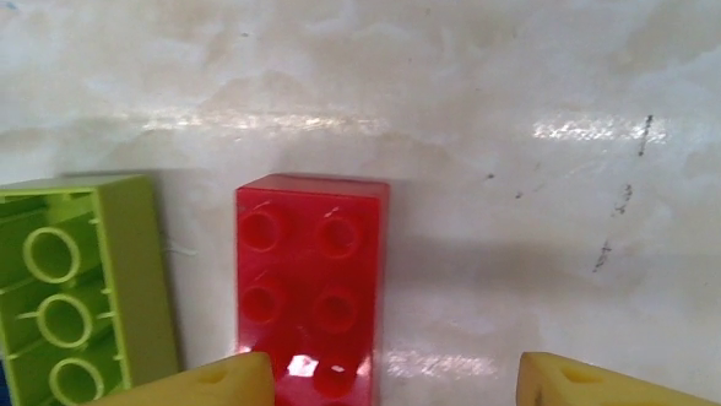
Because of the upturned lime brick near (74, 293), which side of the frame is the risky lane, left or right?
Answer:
left
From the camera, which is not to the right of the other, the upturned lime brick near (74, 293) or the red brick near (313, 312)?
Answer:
the upturned lime brick
